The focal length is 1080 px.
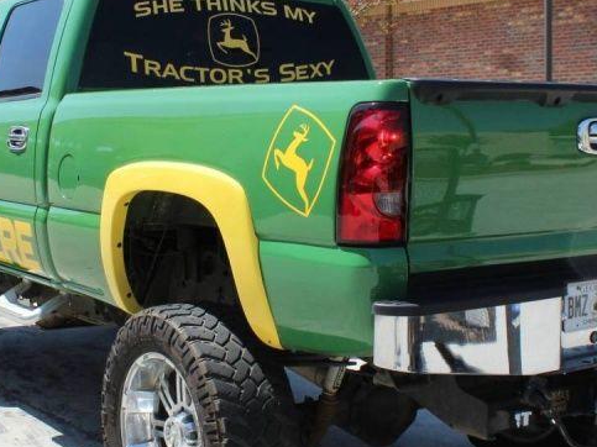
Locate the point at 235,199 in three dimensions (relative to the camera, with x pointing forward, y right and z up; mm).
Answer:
(3473, -202, 77)

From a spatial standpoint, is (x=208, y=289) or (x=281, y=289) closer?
(x=281, y=289)

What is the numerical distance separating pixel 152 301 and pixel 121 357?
0.69 m

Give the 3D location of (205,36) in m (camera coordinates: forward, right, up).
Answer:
(5.20, -0.44, 0.89)

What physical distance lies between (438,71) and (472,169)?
17735 mm

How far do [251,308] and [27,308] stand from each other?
2178mm

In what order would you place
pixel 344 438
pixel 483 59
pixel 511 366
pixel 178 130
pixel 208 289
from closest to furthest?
pixel 511 366
pixel 178 130
pixel 208 289
pixel 344 438
pixel 483 59

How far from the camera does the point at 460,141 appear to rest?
3.16 meters

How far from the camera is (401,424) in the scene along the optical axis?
4.06 metres

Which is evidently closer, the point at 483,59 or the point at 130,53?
the point at 130,53

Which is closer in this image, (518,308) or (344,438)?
(518,308)

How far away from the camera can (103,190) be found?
13.6 feet

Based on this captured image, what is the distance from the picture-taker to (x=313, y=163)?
321cm

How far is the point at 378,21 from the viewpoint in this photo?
21363 mm

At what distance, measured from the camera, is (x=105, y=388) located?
4047mm

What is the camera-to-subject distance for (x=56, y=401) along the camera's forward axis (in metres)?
6.02

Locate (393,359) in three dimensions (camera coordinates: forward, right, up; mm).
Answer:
(2995, 264, -379)

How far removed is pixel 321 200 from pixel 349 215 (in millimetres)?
104

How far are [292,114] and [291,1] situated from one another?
2.26 metres

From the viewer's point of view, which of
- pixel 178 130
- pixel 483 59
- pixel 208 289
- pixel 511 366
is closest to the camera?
pixel 511 366

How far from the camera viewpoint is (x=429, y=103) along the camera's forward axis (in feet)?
10.2

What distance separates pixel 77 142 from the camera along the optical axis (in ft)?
14.3

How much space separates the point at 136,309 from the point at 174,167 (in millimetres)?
791
